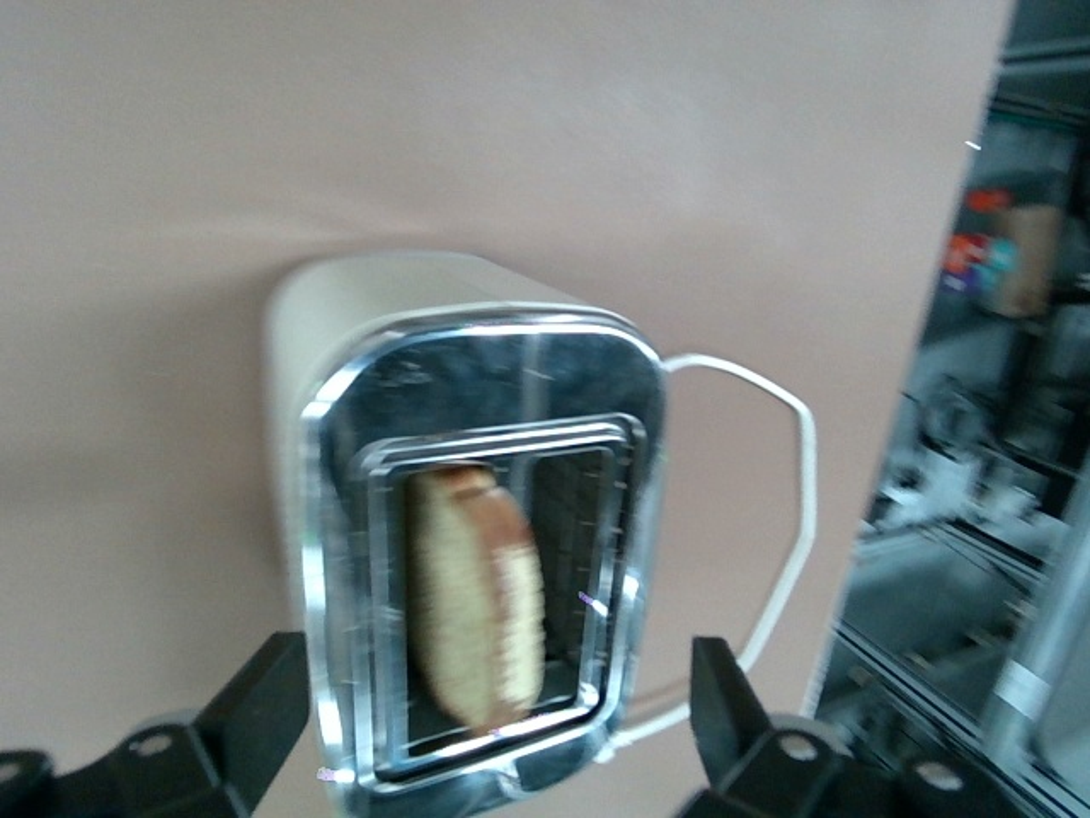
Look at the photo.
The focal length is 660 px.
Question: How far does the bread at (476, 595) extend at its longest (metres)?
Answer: 0.105 m

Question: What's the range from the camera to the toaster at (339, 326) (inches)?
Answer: 9.4 in

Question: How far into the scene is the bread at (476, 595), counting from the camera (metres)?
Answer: 0.234 m

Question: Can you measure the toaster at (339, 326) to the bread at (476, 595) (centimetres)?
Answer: 10.9 cm

